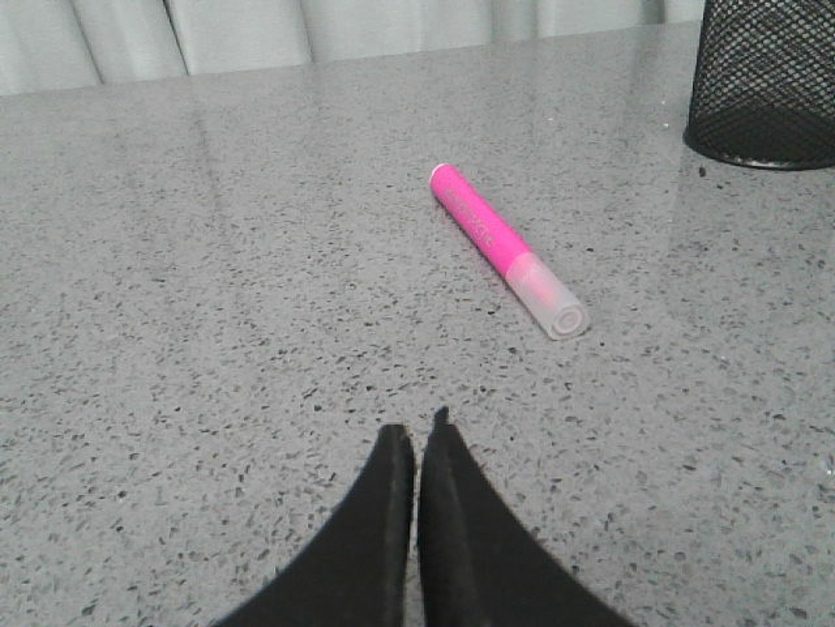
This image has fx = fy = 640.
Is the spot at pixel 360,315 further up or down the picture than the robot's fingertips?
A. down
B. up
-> B
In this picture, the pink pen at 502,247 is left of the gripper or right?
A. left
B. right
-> B
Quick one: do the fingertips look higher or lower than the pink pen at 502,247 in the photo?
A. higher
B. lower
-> B
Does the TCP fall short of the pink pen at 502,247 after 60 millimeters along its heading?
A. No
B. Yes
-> B
